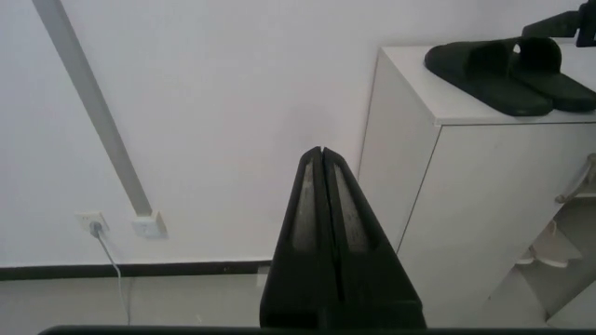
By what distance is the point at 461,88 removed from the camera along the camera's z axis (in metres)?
0.345

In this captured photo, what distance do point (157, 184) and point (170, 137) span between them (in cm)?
12.4

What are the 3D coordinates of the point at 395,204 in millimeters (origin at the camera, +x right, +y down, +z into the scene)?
(141, 47, 428)

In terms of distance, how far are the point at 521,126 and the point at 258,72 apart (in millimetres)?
366

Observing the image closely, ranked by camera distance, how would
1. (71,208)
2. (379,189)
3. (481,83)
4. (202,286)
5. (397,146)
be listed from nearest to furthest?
1. (481,83)
2. (397,146)
3. (379,189)
4. (71,208)
5. (202,286)

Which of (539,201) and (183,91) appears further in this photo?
(183,91)

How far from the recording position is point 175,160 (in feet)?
1.922

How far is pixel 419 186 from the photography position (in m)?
0.348

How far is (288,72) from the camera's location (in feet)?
1.631

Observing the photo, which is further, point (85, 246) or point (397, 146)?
point (85, 246)

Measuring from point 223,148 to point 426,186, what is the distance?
0.371m

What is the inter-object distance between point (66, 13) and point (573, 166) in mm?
695

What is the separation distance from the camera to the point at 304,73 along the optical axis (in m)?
0.500

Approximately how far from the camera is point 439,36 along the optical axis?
0.481 metres

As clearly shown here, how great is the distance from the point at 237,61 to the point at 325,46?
0.467ft

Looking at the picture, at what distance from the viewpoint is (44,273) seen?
0.771m

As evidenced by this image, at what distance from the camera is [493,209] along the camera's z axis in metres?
0.388

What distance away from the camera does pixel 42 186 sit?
1.993ft

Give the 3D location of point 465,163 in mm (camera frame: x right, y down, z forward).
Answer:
(187, -9, 331)

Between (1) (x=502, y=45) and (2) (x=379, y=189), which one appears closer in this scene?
(1) (x=502, y=45)

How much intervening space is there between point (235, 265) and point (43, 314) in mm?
474

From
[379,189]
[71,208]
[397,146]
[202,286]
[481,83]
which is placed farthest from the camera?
[202,286]

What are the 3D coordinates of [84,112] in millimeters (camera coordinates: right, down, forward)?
(-360, -101, 514)
